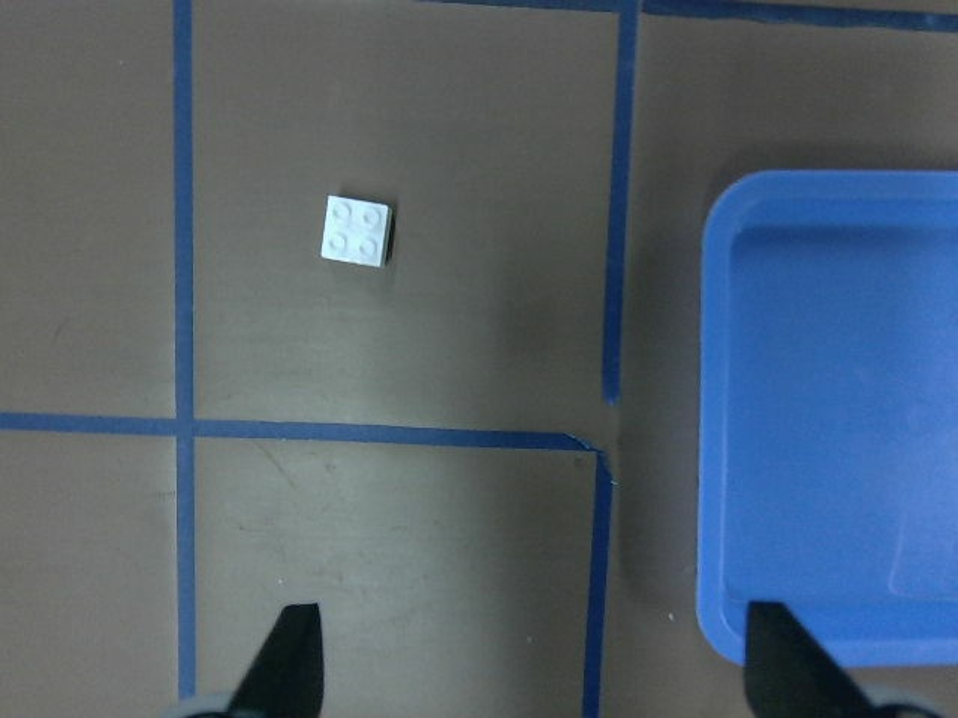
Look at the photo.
Prompt: lateral delta fingertips to the white block at (357,225)
In centimeters, please. Number only. Count left as positive.
Response: 8.1

Prompt: What left-right shift would put the TCP in line with the blue tray at (830,485) (centimeters)? Number only. Positive means left.
Response: -18.8

Prompt: How far should the fingers shift up or down, in the wrist frame, to be in line with the white block at (357,225) (centimeters)? Number only. Use signs: + is up.
Response: 10.6

Prompt: What forward distance along the approach axis separates the fingertips from the blue tray at (830,485) (centimeters)? Number only.
Response: 24.3

